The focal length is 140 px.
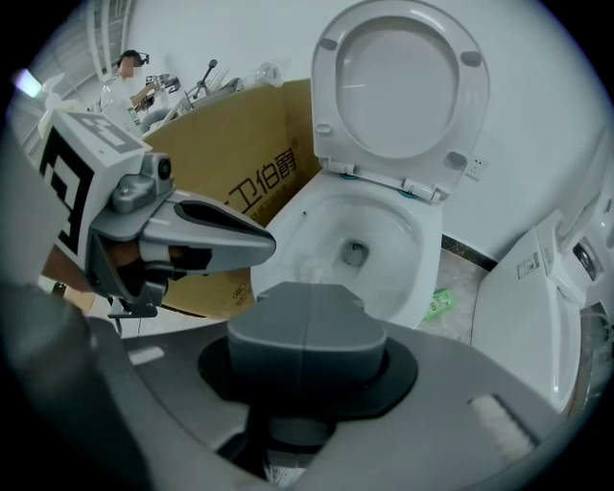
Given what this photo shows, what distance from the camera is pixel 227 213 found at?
0.405 feet

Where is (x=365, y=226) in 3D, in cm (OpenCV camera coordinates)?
(17.0, -4.9, 43.1)

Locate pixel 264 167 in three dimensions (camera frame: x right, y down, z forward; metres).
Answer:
(-0.126, -0.207, 0.363)

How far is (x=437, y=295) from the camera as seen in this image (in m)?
0.471

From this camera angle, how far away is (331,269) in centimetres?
45.0

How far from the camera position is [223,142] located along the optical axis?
0.243 meters

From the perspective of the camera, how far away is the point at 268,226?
12.60 inches

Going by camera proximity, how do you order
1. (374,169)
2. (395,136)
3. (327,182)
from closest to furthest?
(395,136) < (374,169) < (327,182)

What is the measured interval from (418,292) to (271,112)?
510 mm

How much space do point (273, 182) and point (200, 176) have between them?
0.700 feet

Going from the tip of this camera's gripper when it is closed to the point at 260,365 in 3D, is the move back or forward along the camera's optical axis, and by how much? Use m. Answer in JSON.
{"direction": "back", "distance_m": 0.064}

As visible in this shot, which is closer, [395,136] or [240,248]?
[240,248]

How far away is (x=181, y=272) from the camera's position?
0.256 ft

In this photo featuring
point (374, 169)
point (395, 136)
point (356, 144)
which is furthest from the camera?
point (374, 169)

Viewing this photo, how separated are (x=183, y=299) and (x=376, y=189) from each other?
1.910 feet

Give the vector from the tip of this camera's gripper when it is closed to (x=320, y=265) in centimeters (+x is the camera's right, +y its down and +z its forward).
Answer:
(3.9, 1.4, 31.6)

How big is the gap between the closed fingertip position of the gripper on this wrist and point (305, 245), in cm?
29.8

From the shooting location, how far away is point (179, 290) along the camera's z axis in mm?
279

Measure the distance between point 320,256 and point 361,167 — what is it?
274 millimetres

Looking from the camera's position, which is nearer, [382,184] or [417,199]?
[417,199]

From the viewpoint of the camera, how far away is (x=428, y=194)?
10.47 inches

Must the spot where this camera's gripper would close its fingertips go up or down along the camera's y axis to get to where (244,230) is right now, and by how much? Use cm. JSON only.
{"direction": "up", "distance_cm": 6.3}

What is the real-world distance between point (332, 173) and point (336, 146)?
86 mm

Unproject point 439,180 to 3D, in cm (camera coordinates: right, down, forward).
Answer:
(27.9, -13.3, 23.5)

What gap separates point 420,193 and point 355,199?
17.2cm

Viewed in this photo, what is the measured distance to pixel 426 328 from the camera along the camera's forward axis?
444 millimetres

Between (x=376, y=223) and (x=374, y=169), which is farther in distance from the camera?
(x=376, y=223)
